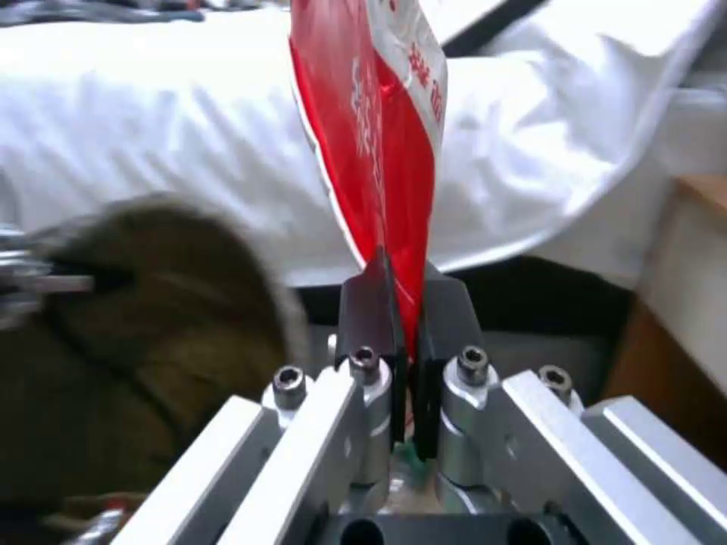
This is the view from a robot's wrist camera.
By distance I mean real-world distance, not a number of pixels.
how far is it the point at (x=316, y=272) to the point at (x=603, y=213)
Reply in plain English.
Just about 43.9 centimeters.
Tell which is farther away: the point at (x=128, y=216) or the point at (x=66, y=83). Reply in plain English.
The point at (x=66, y=83) is more distant.
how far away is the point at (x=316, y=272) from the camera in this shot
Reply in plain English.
It's roughly 55.8 centimeters from the lens.
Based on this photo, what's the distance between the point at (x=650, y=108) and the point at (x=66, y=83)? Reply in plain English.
roughly 78.1 centimeters
